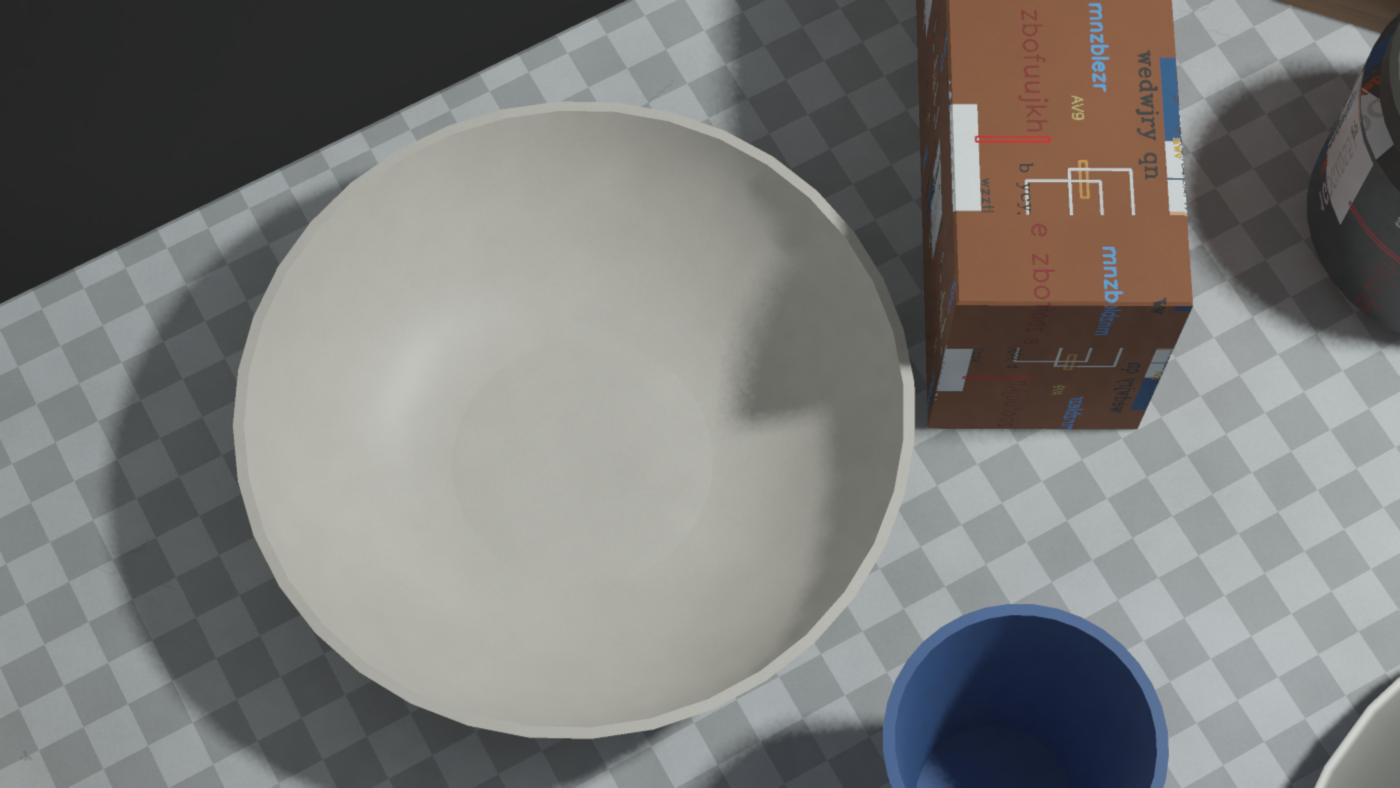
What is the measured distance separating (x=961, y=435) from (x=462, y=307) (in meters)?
0.152

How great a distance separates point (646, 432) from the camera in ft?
2.428

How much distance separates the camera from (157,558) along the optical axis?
2.398 ft

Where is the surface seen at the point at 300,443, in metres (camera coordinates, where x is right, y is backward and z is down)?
(-0.113, -0.715, 0.014)

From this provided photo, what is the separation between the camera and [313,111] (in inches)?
70.86

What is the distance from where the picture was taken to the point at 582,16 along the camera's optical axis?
5.993ft

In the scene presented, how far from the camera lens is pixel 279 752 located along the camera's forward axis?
2.330 ft

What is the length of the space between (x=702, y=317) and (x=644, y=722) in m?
0.140

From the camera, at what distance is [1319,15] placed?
794mm

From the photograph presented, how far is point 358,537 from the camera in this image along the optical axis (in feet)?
2.349

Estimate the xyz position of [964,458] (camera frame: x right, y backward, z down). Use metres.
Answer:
(0.078, -0.741, 0.019)

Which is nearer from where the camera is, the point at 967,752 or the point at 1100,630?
the point at 1100,630

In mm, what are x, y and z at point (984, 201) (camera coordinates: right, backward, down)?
(75, -667, -51)

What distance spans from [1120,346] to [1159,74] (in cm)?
7.4

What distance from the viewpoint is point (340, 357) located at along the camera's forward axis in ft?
2.396

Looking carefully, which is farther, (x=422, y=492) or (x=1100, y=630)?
(x=422, y=492)

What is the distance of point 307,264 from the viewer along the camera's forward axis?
2.347 ft

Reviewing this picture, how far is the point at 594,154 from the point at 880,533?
0.479ft

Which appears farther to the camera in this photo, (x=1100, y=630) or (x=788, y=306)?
(x=788, y=306)

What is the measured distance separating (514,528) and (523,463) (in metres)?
0.020

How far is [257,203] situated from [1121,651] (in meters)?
0.302
